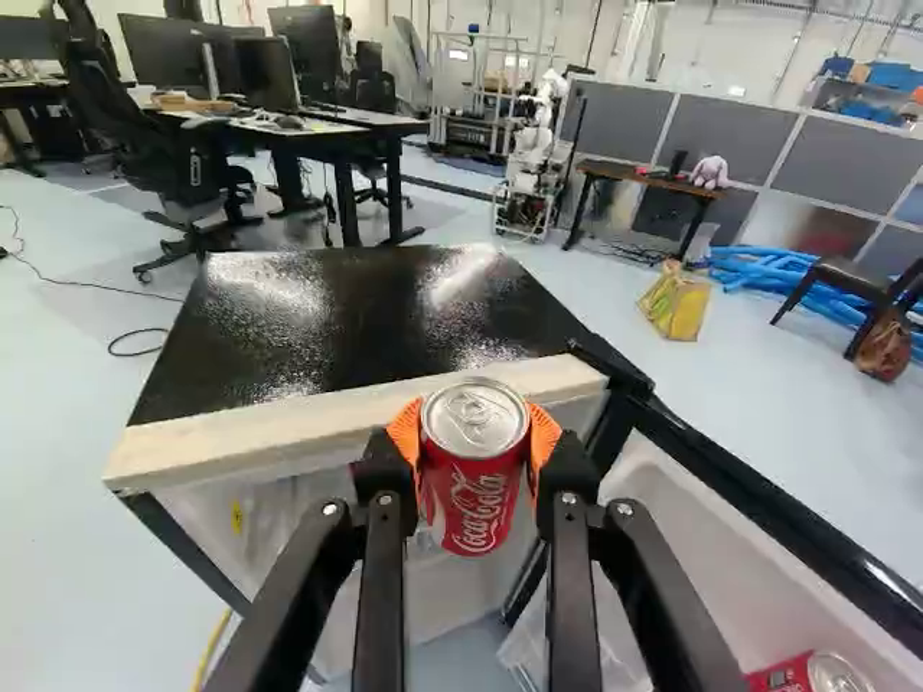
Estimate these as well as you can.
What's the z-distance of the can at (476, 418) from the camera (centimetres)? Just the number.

17.4

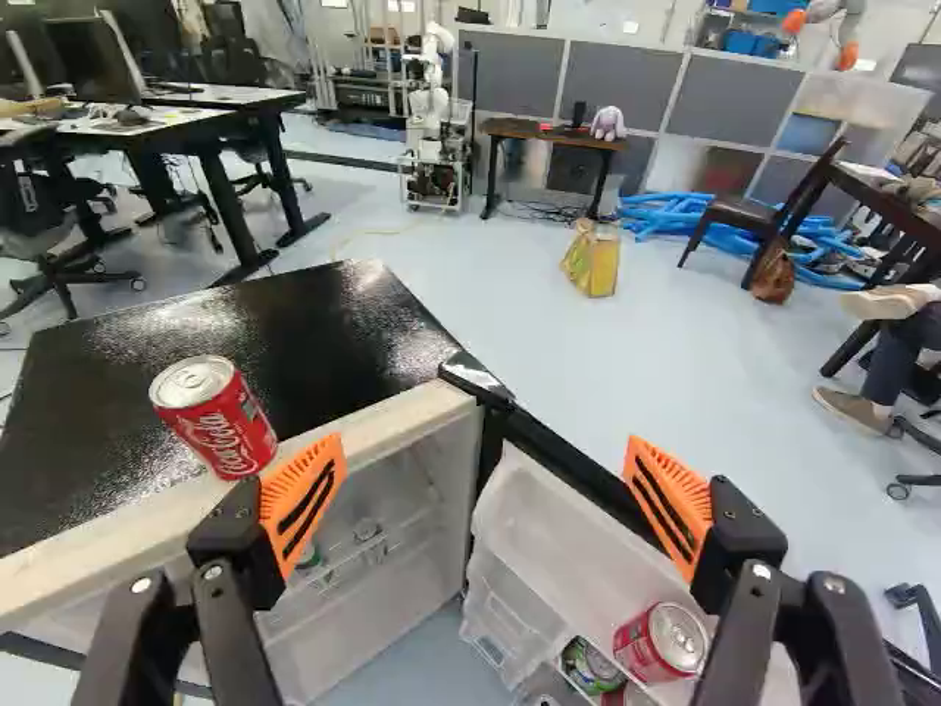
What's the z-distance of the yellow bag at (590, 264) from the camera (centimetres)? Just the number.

206.7

